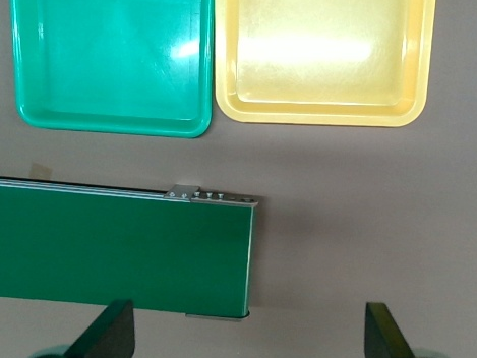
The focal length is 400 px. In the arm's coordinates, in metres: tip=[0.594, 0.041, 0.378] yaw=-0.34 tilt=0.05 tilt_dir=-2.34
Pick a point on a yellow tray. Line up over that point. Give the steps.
Yellow tray: at (324, 4)
Spot straight below the gripper: (274, 167)
Error right in the image ≈ 0.068 m
Error up in the image ≈ 0.210 m
Image right, in the arm's axes = (cos(yaw), sin(yaw)) = (cos(-0.34), sin(-0.34)) = (0.943, -0.333)
Image up, in the arm's axes = (-sin(yaw), cos(yaw)) = (0.333, 0.943)
Move = error right × image right + error up × image up = 0.068 × (0.943, -0.333) + 0.210 × (0.333, 0.943) = (0.134, 0.175) m
Goal = tip + move = (0.594, 0.041) + (0.134, 0.175) = (0.728, 0.216) m
Length of the move = √(0.134² + 0.175²) = 0.220 m
Lined up before the move (within 0.02 m)? 0.220 ≥ 0.02, so no
